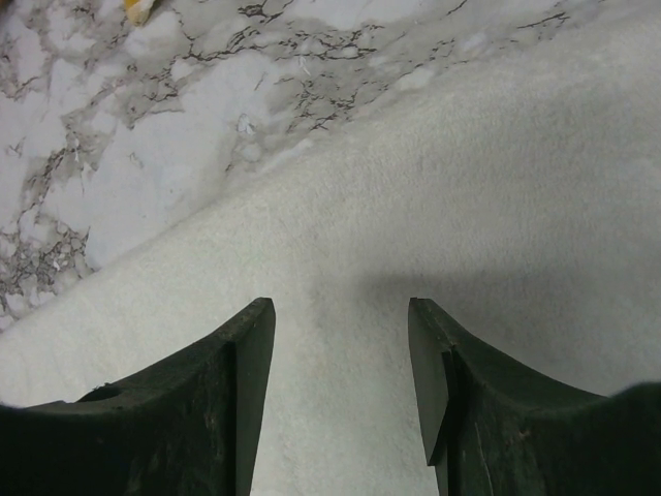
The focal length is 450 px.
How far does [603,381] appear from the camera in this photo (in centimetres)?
13.2

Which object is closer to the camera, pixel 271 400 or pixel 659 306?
pixel 659 306

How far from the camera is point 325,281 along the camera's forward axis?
0.613 ft

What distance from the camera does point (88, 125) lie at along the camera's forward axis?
0.277 m

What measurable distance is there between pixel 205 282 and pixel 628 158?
0.625 feet

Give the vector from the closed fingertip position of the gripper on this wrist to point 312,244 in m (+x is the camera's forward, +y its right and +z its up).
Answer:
(0.040, -0.011, 0.021)

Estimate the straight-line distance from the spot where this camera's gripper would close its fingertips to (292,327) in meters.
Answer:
0.057

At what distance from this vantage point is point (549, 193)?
133mm

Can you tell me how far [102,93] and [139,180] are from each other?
56mm

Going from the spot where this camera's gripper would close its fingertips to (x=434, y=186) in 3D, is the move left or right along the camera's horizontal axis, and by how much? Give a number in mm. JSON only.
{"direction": "right", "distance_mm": 32}

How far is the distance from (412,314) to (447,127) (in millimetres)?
64

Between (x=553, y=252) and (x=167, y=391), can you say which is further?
(x=553, y=252)

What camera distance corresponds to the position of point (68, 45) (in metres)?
0.274

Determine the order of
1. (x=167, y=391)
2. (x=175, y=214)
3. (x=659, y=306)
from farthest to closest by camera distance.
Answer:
(x=175, y=214) > (x=659, y=306) > (x=167, y=391)

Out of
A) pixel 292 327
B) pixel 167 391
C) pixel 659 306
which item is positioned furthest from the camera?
pixel 292 327

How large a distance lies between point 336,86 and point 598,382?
0.457 feet

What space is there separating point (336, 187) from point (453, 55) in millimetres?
65

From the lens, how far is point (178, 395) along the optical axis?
0.074 meters

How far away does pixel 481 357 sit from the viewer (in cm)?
9.0

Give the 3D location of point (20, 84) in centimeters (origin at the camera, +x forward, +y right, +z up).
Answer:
(31.4, -20.7, 11.0)

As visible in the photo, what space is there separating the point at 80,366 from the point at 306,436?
0.676 feet

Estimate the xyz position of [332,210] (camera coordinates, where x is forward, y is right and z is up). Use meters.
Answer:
(0.181, 0.001, 0.015)

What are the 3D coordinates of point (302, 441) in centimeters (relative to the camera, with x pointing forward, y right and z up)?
(20.5, -1.3, -8.9)

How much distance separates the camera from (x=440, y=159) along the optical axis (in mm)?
152

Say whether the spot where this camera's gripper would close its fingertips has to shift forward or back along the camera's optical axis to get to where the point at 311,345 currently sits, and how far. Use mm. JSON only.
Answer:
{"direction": "forward", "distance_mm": 46}

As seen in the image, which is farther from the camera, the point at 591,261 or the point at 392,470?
the point at 392,470

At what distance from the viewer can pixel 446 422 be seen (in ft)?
0.297
